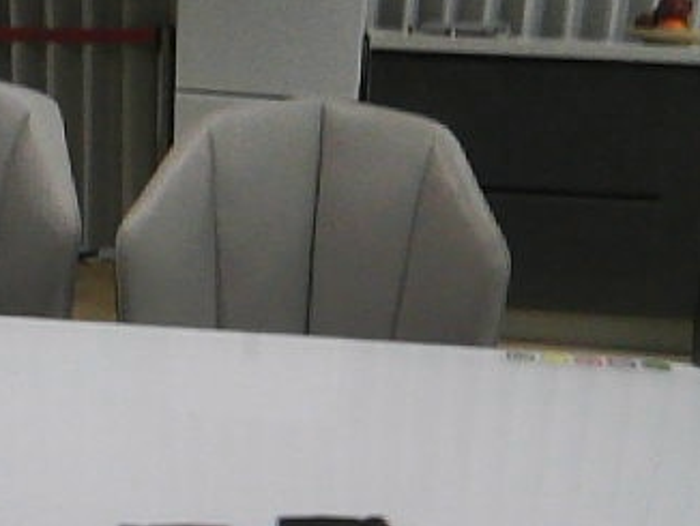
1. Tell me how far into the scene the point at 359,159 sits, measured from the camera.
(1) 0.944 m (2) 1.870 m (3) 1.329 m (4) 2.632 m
3
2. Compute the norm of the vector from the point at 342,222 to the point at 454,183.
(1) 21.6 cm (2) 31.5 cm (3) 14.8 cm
3
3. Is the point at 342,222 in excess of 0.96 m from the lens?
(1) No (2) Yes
2
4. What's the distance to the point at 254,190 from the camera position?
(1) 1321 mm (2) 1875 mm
1
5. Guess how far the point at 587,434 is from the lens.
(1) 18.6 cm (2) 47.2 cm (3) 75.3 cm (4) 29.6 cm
3
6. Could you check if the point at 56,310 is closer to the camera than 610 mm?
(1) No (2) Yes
1
